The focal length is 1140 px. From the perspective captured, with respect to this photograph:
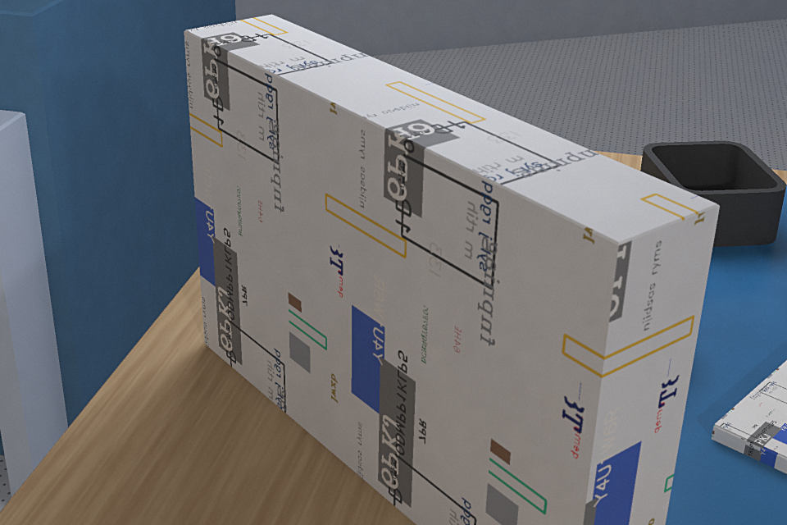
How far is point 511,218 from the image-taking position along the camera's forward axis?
446 millimetres

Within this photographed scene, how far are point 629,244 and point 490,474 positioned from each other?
5.74 inches

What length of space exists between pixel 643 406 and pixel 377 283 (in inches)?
5.56

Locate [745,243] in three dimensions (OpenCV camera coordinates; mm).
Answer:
(261, -14, 847)

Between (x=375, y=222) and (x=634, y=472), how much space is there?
6.25 inches

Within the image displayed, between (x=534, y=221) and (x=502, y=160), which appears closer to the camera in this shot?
(x=534, y=221)

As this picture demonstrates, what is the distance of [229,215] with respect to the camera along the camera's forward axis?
2.087 feet

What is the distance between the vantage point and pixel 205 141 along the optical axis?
635 mm

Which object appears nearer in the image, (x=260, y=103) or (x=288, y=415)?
(x=260, y=103)

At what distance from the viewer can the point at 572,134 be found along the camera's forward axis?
3572 mm

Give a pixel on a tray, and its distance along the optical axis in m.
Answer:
(723, 172), 0.922 m

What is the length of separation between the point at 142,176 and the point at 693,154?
139.5 cm

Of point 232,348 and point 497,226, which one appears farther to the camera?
point 232,348

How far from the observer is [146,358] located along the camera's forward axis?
0.70 m

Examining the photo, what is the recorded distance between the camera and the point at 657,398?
46.1 cm

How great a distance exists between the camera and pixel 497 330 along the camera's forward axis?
18.60 inches

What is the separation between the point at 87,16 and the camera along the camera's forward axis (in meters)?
1.83

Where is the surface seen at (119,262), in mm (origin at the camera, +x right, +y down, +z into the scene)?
(-495, -1, 2062)
